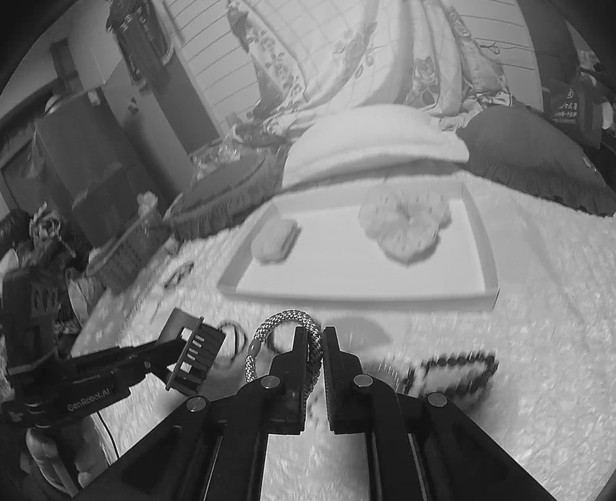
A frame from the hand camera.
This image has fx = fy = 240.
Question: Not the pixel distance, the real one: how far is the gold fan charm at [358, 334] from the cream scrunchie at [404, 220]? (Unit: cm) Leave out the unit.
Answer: 14.7

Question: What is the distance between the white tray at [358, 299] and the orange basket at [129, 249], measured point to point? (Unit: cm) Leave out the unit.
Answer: 65.0

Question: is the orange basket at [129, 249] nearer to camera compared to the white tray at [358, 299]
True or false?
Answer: False.

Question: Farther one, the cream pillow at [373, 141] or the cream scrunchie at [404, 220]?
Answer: cream pillow

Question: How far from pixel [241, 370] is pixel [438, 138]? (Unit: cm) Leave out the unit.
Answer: 46.5

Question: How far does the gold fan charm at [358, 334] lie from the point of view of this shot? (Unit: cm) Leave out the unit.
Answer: 22.2

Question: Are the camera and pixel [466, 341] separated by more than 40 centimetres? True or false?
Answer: False.

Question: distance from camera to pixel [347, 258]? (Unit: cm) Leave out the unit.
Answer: 30.4

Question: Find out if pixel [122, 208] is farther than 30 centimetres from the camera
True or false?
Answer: True.

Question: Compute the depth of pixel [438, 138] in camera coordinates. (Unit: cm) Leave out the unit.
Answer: 34.6

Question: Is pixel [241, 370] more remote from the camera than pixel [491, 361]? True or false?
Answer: True.

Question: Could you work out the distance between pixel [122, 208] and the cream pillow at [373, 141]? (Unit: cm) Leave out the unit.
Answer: 66.9

